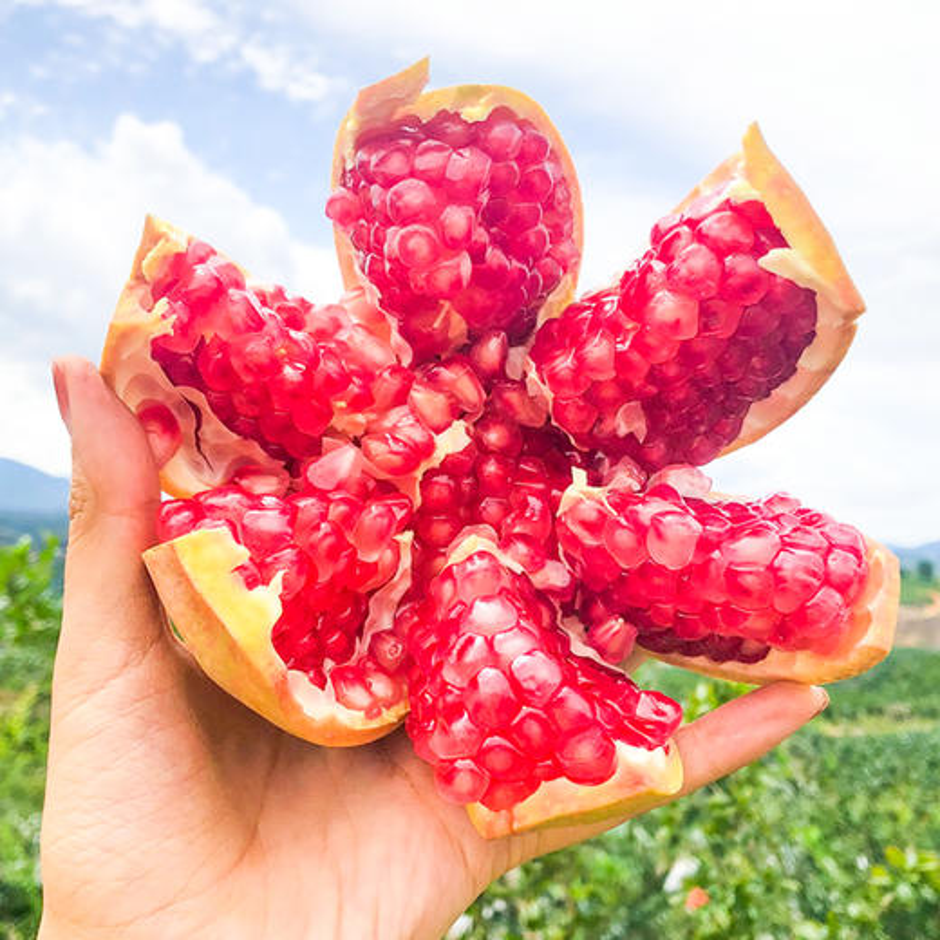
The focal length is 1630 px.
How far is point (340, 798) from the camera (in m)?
0.331
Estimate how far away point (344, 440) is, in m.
0.322
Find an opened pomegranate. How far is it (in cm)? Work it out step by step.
Position in the image: (494, 458)
Opposite edges: (103, 355), (895, 566)
Size in the image = √((895 - 103)² + (566 - 355)²) = 820 px
True size ≈ 16.0 cm
Distance from the camera = focal length × true size / size in the image = 1630 × 16.0 / 820 = 31.8 cm
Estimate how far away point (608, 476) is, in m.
0.334
